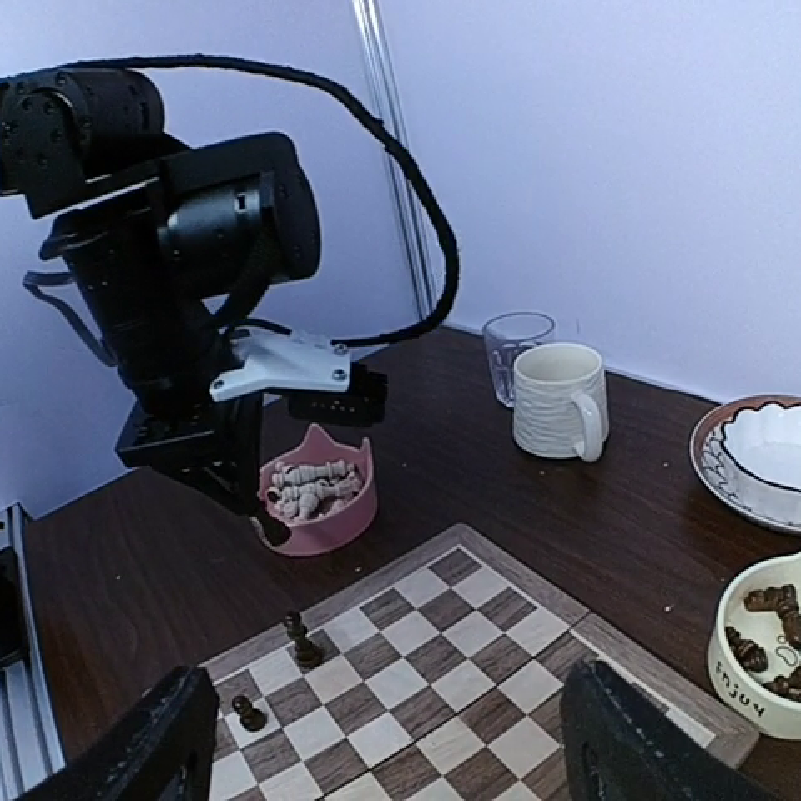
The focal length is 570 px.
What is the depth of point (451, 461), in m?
0.578
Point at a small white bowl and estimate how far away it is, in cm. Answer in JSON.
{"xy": [796, 459], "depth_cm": 41.8}
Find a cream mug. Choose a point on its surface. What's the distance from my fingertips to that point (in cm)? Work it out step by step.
Where the fingertips would meet: pixel (389, 699), depth ≈ 9.2 cm
Cream mug: pixel (544, 413), depth ≈ 52.3 cm
Forward = object depth - fingertip depth = 52.3 - 9.2 = 43.1 cm
Right of the fingertips ≈ 15.5 cm
Down from the fingertips ≈ -3.9 cm
Total distance = sqrt(forward^2 + right^2 + down^2) = sqrt(43.1^2 + 15.5^2 + (-3.9)^2) = 46.0 cm
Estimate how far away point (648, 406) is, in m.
0.592
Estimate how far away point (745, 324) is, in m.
0.524
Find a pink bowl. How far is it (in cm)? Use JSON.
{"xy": [314, 538], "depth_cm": 48.0}
